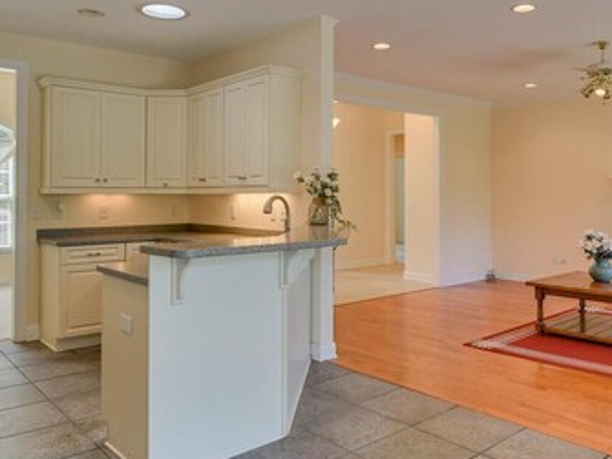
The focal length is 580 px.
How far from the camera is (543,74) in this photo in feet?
20.4

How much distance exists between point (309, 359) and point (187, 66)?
3.35m

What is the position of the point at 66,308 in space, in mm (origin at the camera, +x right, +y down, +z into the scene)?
(-1924, 617, 4977)

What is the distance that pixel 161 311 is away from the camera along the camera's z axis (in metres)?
2.67

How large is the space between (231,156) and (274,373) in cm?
240

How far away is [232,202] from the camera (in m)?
5.58

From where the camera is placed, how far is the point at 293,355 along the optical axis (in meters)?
3.46

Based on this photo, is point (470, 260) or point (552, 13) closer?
point (552, 13)

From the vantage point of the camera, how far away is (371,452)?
2.98 meters

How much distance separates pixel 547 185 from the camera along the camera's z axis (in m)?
8.04

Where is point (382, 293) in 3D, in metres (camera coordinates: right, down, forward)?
(1.00, 0.80, 7.47)

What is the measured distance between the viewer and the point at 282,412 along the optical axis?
3176mm

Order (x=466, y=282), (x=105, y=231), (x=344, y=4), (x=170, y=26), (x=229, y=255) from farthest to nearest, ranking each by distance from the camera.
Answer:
(x=466, y=282)
(x=105, y=231)
(x=170, y=26)
(x=344, y=4)
(x=229, y=255)

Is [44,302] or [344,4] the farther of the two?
[44,302]

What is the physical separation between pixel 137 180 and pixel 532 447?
4084 millimetres

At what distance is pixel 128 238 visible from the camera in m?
5.39

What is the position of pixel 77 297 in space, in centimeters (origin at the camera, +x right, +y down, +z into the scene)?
(-186, 54, 503)

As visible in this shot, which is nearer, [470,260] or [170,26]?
[170,26]

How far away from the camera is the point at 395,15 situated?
4.26m

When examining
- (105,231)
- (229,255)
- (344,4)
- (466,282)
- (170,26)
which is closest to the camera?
(229,255)

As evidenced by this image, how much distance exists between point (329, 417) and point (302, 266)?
0.89 meters

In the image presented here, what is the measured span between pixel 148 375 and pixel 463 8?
3.21 metres

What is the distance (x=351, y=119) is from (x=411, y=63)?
160 inches
